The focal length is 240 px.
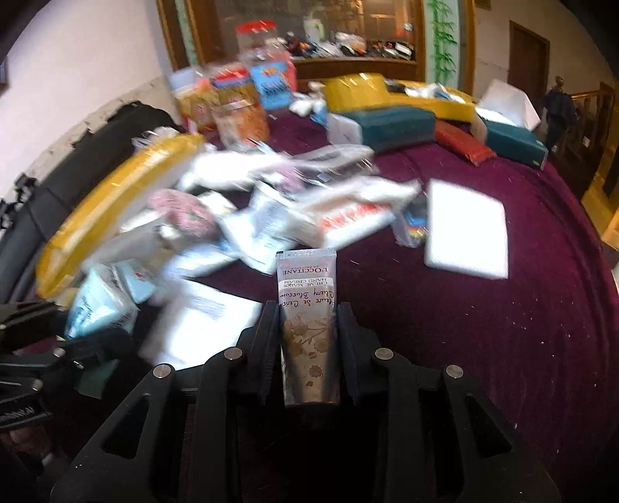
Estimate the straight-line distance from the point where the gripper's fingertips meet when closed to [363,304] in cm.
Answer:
4.8

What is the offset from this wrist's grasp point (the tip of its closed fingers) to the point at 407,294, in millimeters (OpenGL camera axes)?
(71, 6, -29)

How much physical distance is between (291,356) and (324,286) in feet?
0.13

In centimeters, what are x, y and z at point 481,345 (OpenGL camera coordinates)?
(12.2, -6.5, -12.4)

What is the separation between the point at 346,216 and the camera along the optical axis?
0.570 ft

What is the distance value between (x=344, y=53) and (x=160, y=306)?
116.9 centimetres

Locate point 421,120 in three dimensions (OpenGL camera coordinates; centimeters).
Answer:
(15.2, 17.6, -25.5)

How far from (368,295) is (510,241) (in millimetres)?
168

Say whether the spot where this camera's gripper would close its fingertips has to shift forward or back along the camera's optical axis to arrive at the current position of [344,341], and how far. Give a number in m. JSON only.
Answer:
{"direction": "back", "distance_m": 0.039}

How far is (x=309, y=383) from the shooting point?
9.6 centimetres

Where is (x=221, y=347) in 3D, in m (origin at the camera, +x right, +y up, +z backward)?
(-0.058, -0.064, -0.145)

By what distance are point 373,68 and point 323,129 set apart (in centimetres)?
80.8

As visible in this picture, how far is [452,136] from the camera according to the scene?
0.951ft

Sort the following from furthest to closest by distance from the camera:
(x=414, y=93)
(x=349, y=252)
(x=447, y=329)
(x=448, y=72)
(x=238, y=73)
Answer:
(x=448, y=72) > (x=414, y=93) > (x=238, y=73) > (x=349, y=252) > (x=447, y=329)

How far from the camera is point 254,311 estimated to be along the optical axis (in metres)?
0.16

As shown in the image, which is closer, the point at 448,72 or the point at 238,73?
the point at 238,73

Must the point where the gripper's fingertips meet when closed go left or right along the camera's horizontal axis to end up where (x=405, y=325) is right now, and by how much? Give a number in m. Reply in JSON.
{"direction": "right", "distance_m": 0.065}

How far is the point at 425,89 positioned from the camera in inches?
13.15

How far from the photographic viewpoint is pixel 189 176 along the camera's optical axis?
0.806 ft

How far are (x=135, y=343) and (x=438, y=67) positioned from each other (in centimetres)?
140.5

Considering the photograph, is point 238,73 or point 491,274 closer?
point 491,274

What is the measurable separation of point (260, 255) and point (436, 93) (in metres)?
0.43

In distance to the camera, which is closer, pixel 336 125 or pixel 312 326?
pixel 312 326

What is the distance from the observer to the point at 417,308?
15.1 cm

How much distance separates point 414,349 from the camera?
0.13 metres

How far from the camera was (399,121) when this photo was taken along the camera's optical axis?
0.25m

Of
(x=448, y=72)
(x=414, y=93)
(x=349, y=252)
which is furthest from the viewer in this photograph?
(x=448, y=72)
